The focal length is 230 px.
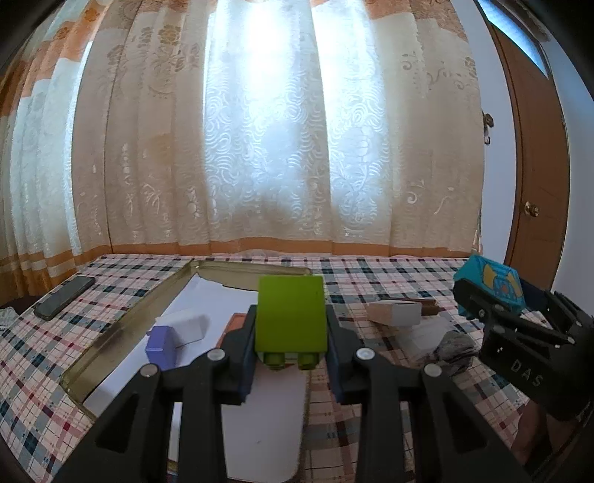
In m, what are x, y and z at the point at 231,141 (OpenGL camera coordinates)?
(-0.123, 0.236, -0.424)

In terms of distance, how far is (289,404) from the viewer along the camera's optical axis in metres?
0.164

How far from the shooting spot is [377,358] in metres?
0.073

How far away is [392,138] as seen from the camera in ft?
1.401

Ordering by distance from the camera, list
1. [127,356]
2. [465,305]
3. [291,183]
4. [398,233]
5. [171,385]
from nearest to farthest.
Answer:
[171,385] → [465,305] → [127,356] → [291,183] → [398,233]

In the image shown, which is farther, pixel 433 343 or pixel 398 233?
pixel 398 233

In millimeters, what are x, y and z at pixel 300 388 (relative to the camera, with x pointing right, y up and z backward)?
(9, -122, -181)

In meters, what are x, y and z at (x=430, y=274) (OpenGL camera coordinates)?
(0.308, -0.045, -0.431)

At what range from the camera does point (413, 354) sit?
0.207m

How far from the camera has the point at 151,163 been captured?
1.385 ft

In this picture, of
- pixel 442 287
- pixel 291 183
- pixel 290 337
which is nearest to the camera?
pixel 290 337

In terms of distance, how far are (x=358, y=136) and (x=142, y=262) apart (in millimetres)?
560

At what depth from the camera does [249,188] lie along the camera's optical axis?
0.485 m

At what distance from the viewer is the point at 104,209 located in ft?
1.460

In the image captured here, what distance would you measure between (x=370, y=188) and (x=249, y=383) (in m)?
0.471

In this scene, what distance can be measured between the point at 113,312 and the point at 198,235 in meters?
0.272

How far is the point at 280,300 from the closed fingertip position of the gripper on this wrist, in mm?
33

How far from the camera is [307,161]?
436 millimetres

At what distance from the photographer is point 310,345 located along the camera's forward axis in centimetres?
9.0

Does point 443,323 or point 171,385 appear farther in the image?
point 443,323

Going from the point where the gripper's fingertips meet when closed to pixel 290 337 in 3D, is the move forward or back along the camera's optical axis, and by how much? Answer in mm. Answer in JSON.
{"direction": "back", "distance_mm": 39}

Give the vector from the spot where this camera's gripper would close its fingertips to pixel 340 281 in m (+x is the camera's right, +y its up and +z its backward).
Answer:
(0.091, -0.015, -0.271)

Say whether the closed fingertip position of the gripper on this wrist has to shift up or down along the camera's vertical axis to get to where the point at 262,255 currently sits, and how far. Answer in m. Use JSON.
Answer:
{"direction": "up", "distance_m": 0.031}

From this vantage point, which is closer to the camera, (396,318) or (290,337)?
(290,337)

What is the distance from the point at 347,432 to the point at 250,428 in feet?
0.253

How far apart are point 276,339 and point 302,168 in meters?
0.414

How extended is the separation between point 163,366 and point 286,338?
15.2 centimetres
